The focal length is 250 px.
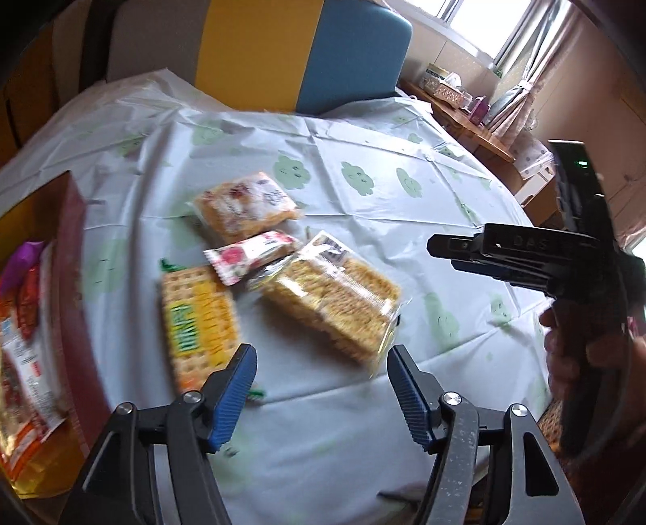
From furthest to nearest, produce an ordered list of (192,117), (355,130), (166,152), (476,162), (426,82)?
1. (426,82)
2. (476,162)
3. (355,130)
4. (192,117)
5. (166,152)

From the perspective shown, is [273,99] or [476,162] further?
[273,99]

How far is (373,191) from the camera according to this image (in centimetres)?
30.8

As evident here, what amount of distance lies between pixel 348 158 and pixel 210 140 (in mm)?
196

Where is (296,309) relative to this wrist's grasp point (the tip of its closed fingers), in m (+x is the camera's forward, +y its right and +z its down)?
(0.049, -0.017, -0.014)

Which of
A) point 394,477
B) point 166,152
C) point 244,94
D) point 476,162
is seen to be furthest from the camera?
point 244,94

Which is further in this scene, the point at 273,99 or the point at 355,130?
the point at 273,99

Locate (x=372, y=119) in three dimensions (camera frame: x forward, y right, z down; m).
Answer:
(0.719, 0.182, -0.566)

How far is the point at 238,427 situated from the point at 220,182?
0.758ft

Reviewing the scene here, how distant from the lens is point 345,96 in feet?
2.433

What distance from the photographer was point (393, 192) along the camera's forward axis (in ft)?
1.061

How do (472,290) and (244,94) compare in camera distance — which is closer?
(472,290)

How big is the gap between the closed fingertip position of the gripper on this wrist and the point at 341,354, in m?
0.062

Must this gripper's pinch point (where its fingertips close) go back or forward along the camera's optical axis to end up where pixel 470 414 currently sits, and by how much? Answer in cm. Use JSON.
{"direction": "back", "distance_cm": 6.9}

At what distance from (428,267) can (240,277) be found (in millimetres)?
208

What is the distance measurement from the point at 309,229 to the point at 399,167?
235 mm

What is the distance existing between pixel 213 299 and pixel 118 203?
0.560ft

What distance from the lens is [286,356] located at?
0.569 ft

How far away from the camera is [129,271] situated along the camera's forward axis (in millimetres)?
164

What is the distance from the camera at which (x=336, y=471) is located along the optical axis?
13.9cm

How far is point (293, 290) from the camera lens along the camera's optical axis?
17.8 centimetres

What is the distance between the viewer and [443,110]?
742 millimetres

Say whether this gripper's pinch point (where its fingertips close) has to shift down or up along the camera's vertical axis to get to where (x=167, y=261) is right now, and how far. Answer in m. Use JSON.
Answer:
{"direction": "up", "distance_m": 0.051}

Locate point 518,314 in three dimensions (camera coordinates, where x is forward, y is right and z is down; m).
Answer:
(0.287, 0.301, 0.050)

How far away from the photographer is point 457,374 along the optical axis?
0.207 m

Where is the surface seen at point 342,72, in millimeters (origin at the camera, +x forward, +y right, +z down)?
(655, 81, -757)

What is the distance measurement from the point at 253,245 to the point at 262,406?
119 millimetres
